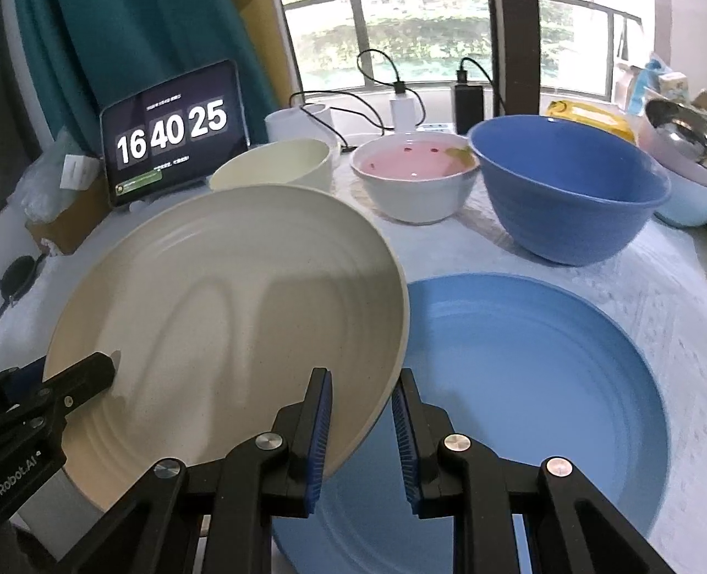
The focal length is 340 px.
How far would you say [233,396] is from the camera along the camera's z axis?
0.142 m

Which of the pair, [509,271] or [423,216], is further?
[423,216]

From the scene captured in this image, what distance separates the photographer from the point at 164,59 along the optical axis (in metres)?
0.393

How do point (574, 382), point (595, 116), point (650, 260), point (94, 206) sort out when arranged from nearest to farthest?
point (574, 382) < point (650, 260) < point (595, 116) < point (94, 206)

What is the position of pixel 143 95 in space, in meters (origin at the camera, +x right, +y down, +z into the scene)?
(-0.327, -0.296, 0.387)

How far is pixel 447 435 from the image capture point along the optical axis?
0.079m

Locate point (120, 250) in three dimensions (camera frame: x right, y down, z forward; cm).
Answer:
(-14.2, -2.2, 17.1)

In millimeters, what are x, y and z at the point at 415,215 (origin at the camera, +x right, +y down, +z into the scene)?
(52, -60, 277)

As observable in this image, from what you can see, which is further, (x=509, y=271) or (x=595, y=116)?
(x=595, y=116)

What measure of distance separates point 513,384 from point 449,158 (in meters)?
0.233

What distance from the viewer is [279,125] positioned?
1.320 feet

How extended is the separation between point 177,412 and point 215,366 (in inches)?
1.20

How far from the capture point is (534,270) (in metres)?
0.231

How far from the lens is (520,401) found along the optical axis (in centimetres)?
15.7

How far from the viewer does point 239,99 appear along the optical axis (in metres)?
0.410

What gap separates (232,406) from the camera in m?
0.138

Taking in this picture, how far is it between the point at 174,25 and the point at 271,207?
0.447 metres

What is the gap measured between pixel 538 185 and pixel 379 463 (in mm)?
171

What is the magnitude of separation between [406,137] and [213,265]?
24.4 cm

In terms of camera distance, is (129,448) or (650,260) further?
(650,260)

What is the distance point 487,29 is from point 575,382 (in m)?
1.982

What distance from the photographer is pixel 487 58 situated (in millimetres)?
1470

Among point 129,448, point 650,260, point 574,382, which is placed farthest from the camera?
point 650,260
